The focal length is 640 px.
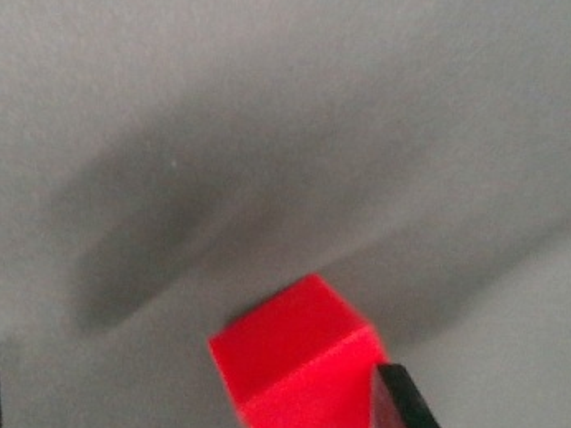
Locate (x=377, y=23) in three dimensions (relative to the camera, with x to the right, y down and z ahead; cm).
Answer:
(2.2, -4.6, 15.4)

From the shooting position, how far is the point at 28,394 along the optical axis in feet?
0.558

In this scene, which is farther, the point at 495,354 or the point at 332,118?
the point at 495,354

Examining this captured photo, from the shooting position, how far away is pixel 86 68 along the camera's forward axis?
144 mm

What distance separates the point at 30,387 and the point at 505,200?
0.137 meters

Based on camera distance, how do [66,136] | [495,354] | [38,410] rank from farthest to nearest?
[495,354] > [38,410] > [66,136]

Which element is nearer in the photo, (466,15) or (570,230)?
(466,15)

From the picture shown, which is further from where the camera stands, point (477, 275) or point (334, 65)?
point (477, 275)

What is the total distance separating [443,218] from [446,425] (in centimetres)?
6.5

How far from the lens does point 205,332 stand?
6.84 inches

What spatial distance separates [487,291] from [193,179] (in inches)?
3.47

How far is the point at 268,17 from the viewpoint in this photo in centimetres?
14.9

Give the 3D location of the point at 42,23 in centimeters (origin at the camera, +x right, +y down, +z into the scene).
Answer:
(-5.6, -4.4, 13.9)

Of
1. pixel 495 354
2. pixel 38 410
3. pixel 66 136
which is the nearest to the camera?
pixel 66 136

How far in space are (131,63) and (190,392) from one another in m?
0.091

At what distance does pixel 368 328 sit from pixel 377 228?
0.034 meters

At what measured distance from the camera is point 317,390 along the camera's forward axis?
0.147 metres

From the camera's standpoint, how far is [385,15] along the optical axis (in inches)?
6.06

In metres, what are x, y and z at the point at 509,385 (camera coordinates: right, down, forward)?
(0.064, 0.049, 0.198)

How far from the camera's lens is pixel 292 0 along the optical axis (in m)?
0.148

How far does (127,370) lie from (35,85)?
0.263 feet

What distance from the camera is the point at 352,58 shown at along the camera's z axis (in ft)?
0.512

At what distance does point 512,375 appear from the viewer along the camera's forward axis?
19.7 centimetres
